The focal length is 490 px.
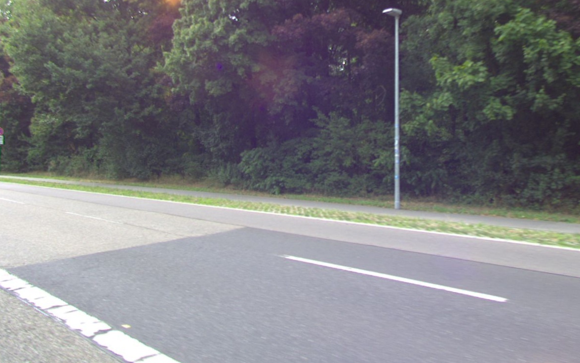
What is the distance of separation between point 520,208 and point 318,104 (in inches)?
403

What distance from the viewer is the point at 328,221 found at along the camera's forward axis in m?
10.1

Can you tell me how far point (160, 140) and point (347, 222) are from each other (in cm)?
1971

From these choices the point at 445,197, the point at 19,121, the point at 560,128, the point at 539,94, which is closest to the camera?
the point at 539,94

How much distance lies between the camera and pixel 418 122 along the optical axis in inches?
659

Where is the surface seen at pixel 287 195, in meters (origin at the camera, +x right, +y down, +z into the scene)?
(-0.08, 0.52, 19.10)

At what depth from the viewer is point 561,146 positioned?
12.0 meters

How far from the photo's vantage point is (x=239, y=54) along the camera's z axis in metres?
17.2

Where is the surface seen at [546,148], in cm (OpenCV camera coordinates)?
(671, -83, 1270)

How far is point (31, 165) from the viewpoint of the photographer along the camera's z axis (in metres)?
40.4

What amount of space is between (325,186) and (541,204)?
7473mm

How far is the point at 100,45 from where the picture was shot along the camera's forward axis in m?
24.5

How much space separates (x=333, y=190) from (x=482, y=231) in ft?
30.8

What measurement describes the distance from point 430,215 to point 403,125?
524cm

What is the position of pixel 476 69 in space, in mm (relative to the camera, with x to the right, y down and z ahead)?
(4513, -2627, 11642)

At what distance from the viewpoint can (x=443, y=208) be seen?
44.6ft

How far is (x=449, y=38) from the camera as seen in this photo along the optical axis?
12.8 metres

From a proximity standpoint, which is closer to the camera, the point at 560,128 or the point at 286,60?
the point at 560,128

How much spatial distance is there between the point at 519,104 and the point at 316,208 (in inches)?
228

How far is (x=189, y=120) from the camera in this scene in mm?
26879

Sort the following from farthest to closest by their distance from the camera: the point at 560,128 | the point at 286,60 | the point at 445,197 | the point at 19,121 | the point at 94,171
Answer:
1. the point at 19,121
2. the point at 94,171
3. the point at 286,60
4. the point at 445,197
5. the point at 560,128

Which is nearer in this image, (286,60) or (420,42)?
(420,42)

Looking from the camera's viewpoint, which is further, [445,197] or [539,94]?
[445,197]
